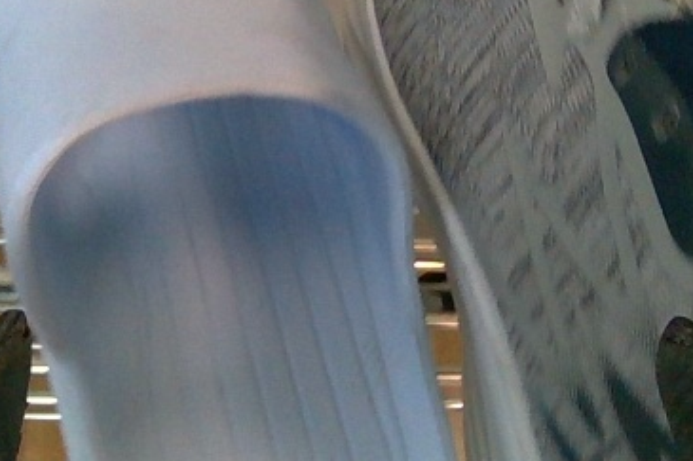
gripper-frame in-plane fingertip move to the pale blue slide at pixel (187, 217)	Left 30 mm, down 27 mm
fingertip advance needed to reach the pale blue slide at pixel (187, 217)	70 mm
